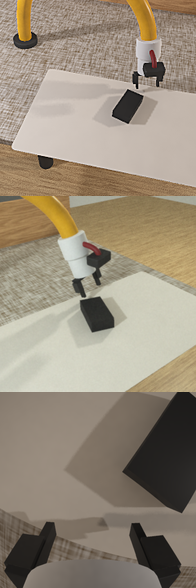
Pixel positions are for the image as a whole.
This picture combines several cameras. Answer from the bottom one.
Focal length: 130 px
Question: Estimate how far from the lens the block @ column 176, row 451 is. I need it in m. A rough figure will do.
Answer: 0.08 meters

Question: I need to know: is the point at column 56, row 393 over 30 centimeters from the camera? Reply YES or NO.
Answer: NO

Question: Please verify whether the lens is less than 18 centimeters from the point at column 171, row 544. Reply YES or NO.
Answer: YES

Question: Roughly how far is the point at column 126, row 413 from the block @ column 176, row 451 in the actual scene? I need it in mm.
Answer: 62 millimeters

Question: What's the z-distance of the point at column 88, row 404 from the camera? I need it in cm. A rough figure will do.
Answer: 11 centimeters

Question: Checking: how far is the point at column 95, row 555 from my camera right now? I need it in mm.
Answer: 121 millimeters

